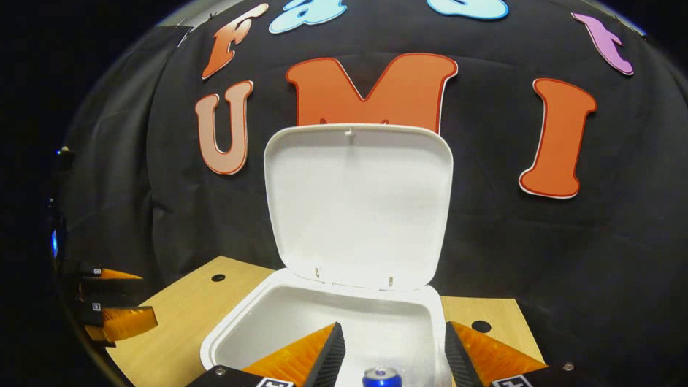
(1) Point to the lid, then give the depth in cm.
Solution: (358, 205), 22 centimetres
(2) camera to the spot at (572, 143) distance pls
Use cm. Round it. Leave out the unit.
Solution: 28
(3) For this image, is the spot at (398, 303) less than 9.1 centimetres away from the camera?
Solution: no
